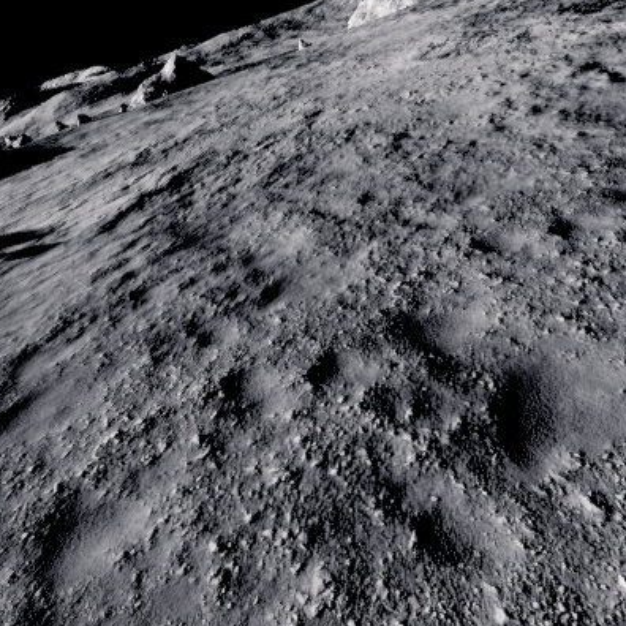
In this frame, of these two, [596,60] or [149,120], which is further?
[149,120]

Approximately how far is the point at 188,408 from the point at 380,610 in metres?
2.94

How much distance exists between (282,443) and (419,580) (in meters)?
1.71

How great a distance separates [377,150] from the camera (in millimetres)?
13542

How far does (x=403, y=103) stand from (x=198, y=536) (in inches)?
672

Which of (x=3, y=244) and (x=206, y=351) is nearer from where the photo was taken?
(x=206, y=351)

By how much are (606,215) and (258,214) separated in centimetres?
679

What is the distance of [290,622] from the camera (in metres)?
3.28

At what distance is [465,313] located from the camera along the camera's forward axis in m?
6.11

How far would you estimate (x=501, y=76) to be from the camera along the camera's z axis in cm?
1697

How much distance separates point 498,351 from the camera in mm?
5382

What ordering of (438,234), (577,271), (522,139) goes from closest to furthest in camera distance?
(577,271), (438,234), (522,139)

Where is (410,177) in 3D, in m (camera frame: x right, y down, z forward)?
(2.01, -2.90, 10.97)

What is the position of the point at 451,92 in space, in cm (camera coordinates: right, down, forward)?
(449, -736, 1715)

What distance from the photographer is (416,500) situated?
3945mm

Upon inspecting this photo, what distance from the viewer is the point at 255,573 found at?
3608 millimetres

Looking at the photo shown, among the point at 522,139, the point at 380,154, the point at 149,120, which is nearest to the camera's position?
the point at 522,139

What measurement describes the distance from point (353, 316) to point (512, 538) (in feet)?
11.2

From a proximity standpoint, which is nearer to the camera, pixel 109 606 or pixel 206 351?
pixel 109 606

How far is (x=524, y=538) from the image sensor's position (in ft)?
11.7

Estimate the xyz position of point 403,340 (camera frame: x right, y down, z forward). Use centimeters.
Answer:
(99, 30, 588)

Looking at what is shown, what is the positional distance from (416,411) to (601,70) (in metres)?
13.6

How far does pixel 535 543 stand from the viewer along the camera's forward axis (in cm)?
352
